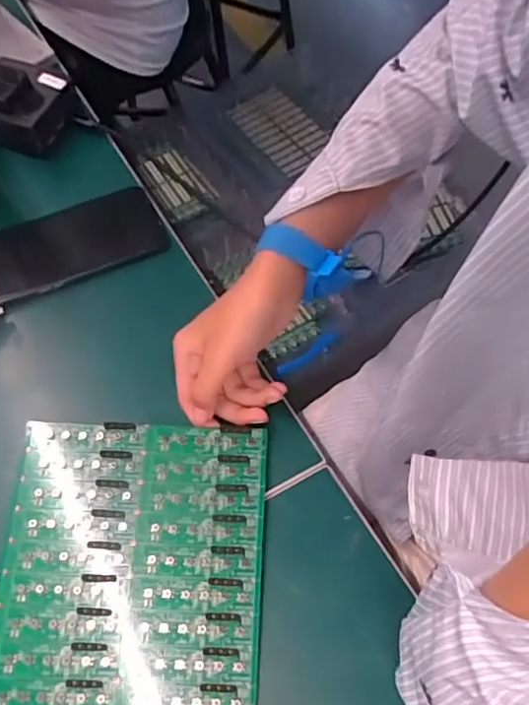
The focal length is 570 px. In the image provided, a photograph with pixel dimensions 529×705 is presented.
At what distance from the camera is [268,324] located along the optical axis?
40.5 centimetres

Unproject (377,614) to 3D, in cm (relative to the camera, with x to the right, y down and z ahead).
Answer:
(7.5, 17.2, 34.3)

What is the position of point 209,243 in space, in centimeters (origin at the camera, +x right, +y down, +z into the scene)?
(-8.1, -14.9, 92.4)

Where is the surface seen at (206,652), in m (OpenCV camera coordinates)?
(-0.037, 0.191, 0.330)

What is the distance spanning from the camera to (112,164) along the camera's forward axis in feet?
1.824

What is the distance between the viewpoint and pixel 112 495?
1.268ft

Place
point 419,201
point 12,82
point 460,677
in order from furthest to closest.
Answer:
point 12,82
point 419,201
point 460,677

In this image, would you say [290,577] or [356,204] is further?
[356,204]

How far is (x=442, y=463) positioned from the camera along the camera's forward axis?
0.325 meters

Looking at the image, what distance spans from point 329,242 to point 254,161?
63.6cm

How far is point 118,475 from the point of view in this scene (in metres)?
0.394

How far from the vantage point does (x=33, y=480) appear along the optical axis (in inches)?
15.45

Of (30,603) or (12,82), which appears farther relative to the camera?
(12,82)

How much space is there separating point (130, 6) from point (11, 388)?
0.683m

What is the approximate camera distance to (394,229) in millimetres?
487

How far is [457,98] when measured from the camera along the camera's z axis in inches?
15.58

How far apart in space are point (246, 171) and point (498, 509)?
31.62 inches

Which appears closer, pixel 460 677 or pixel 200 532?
pixel 460 677

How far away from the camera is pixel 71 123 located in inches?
22.33

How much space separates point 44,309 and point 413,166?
296mm

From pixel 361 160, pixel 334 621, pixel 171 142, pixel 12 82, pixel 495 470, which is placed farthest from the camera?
pixel 171 142

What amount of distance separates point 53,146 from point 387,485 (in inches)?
16.20

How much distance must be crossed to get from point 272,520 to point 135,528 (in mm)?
94
